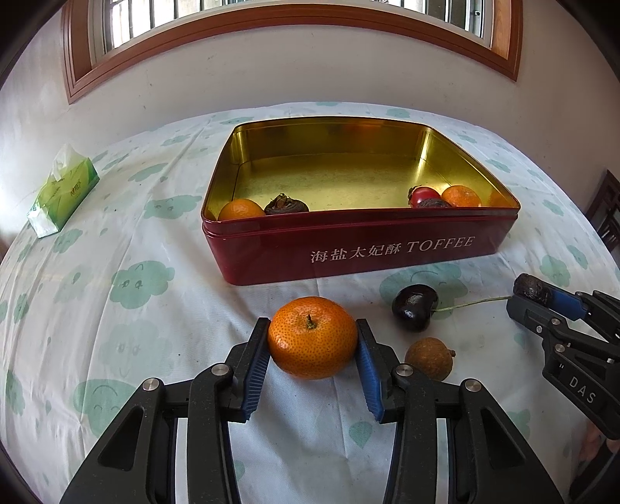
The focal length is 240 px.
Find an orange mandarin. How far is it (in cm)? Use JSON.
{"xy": [312, 341], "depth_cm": 9.4}
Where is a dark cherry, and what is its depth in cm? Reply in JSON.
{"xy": [415, 308], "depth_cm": 11.6}
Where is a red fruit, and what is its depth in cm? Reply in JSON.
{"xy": [422, 196], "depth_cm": 17.5}
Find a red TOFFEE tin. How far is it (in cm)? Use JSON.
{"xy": [349, 256], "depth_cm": 14.0}
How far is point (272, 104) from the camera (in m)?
0.538
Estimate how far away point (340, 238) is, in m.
0.129
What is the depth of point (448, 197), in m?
0.175
